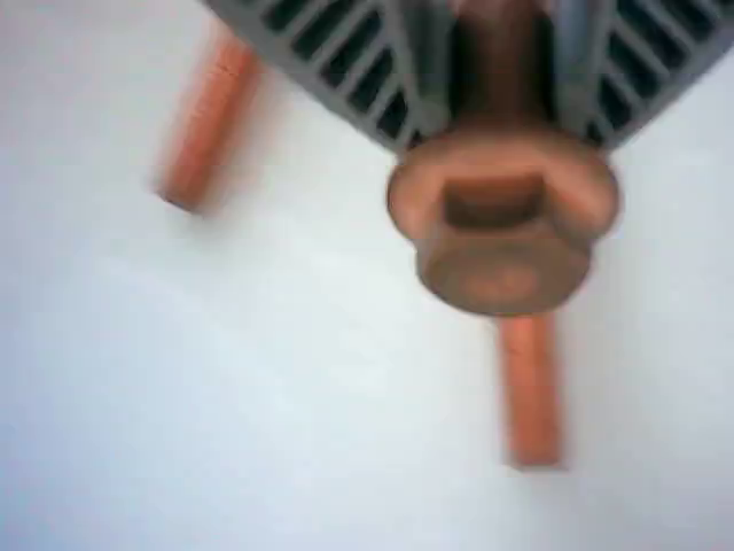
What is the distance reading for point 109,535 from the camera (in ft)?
0.67

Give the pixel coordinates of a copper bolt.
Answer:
(501, 224)
